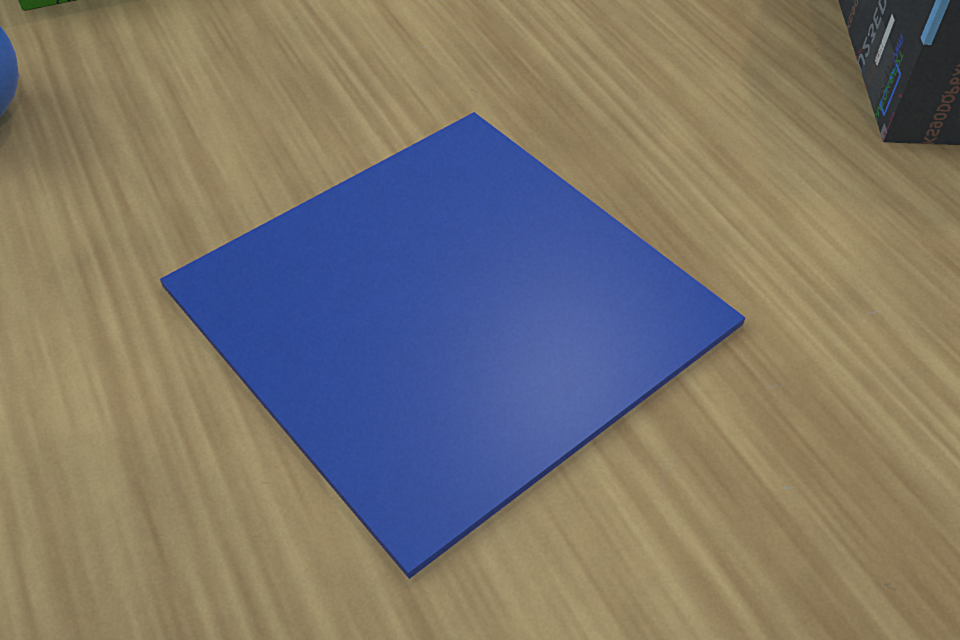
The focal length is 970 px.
Which lies at a shorter distance from the camera: the tile @ (447, 330) or the spot at (483, 154)?
Answer: The tile @ (447, 330).
How far from the camera would you say the spot at (875, 281) is? Roughly is fine.
Answer: 25 centimeters.
From where this photo was taken, how far away is the spot at (504, 365)? Roughly is fine.
Answer: 23 centimeters.
How much is the distance from the tile @ (447, 330) to the spot at (564, 457)? Roughly is fine.
Answer: 4 centimeters.
Compute the depth of the spot at (564, 457) in camera coordinates. Roughly is fine.
Answer: 22 centimeters.
Measure the spot at (302, 446) to the spot at (745, 256), straight line. Roughly is fine.
Answer: 13 centimeters.
Is it the spot at (302, 446) or the spot at (530, 102) that's closer to the camera?
Answer: The spot at (302, 446).
If you stretched a string from the spot at (483, 154) straight to the spot at (875, 281), how long would it be? Roughly is fine.
Answer: 11 centimeters.
